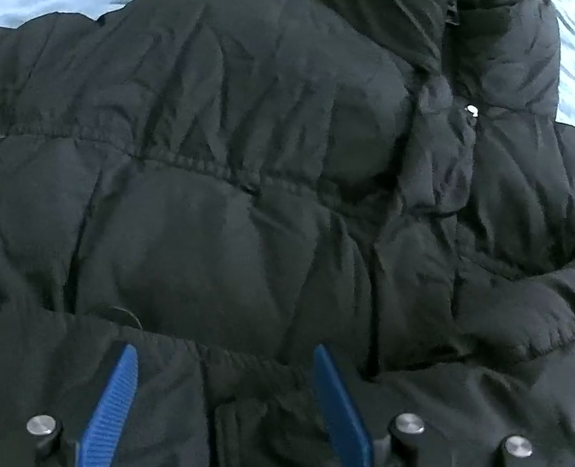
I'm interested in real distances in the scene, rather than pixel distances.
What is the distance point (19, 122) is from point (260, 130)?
13.9cm

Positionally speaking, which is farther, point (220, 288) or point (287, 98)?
point (287, 98)

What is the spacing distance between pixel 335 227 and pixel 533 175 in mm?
158

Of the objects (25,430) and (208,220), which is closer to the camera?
(25,430)

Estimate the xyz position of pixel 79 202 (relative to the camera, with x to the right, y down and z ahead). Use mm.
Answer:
(-103, -16, 176)

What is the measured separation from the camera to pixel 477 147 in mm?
241

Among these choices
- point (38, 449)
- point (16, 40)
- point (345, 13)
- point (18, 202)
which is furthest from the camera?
point (345, 13)

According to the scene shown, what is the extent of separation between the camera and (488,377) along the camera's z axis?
0.141 m

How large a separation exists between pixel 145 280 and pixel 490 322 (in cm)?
15.7

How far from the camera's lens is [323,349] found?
10.7cm

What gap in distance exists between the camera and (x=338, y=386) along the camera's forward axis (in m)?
0.092

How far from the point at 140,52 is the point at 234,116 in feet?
0.235

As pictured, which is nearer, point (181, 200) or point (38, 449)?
point (38, 449)

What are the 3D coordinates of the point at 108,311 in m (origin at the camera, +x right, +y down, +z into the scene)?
(-0.081, 0.036, 0.164)

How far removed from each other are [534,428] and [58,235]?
23.9 cm

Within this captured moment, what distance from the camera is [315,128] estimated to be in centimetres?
22.0

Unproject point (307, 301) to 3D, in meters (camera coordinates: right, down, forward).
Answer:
(0.010, 0.033, 0.190)

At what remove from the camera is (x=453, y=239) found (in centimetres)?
22.9

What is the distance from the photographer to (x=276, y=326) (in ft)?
0.597

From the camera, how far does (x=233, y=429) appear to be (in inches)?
5.56

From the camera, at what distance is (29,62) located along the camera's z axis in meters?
0.191

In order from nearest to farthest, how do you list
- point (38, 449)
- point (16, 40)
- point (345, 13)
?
point (38, 449) → point (16, 40) → point (345, 13)

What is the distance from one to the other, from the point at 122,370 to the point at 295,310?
10.5cm
